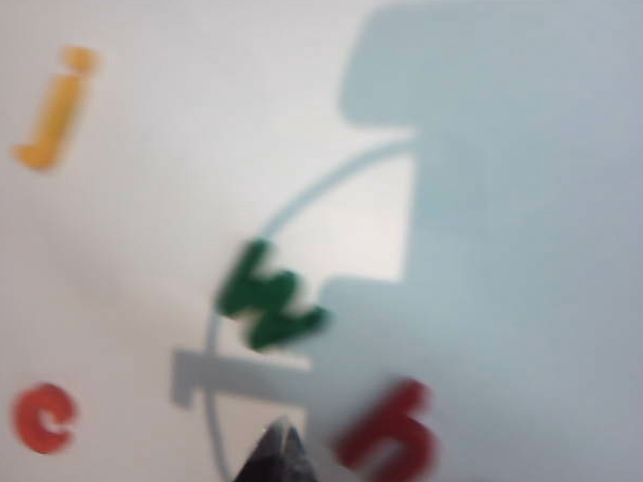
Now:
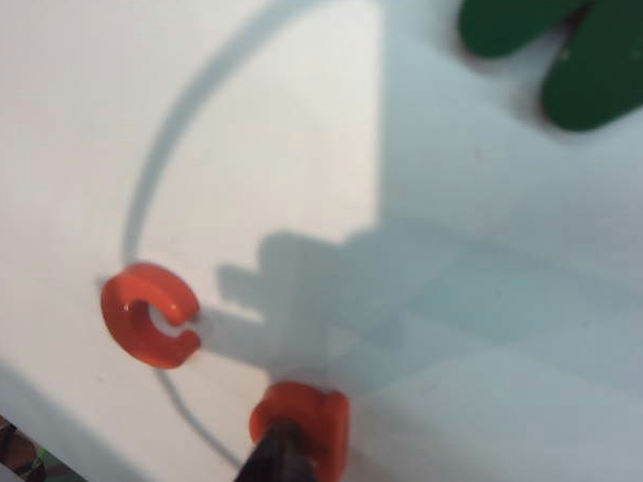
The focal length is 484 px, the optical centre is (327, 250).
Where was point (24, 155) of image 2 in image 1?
[7, 308]
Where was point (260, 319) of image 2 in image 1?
[127, 424]
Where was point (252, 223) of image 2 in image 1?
[133, 367]
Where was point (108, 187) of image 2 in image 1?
[55, 335]
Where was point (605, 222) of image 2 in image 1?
[290, 389]
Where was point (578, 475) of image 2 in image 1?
out of view
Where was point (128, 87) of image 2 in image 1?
[83, 288]
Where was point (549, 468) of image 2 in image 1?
out of view
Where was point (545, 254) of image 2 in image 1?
[268, 402]
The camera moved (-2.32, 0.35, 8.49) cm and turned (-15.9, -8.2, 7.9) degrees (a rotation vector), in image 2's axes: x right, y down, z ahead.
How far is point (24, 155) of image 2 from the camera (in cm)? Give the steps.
Same point in image 1: (7, 308)
Lens distortion: small
Without the rotation = (7, 308) rotated by (15.9, 8.2, -7.9) degrees = (101, 209)
Shift in x = 101 - 24 = 77 px
Pixels from centre = 101 - 327 = -226 px
Depth = (focal length * move right - pixels from centre * move ahead) / shift = (484 * (-2.32) - (-226) * 8.49) / 77 = (-1122.88 - (-1918.74)) / 77 = 795.86 / 77 = 10.3 cm
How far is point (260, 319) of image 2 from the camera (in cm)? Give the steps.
Same point in image 1: (127, 424)
Lens distortion: small
Without the rotation = (127, 424) rotated by (15.9, 8.2, -7.9) degrees = (228, 297)
Shift in x = 228 - 260 = -32 px
Pixels from centre = 228 - 327 = -99 px
Depth = (focal length * move right - pixels from centre * move ahead) / shift = (484 * (-2.32) - (-99) * 8.49) / (-32) = (-1122.88 - (-840.51)) / (-32) = -282.37 / (-32) = 8.8 cm
